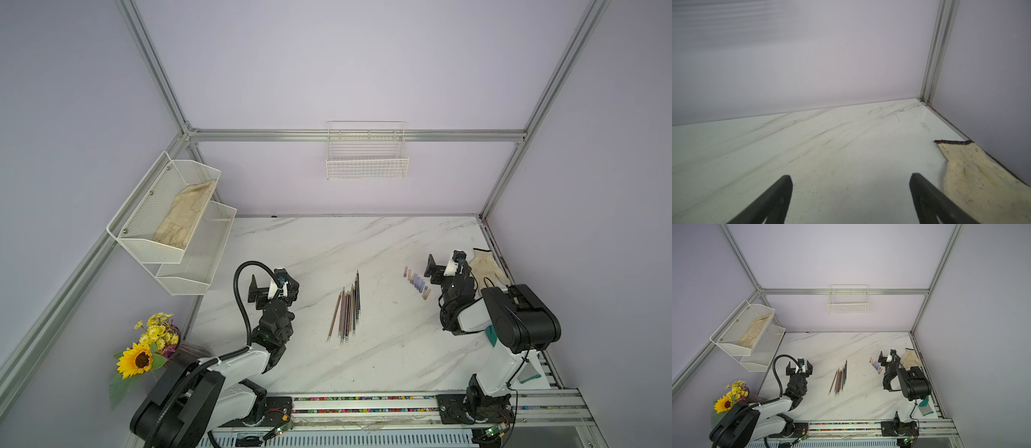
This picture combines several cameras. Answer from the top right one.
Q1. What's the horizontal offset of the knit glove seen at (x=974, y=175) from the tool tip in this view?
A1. Maybe 8 in right.

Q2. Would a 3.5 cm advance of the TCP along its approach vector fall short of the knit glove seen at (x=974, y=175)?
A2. Yes

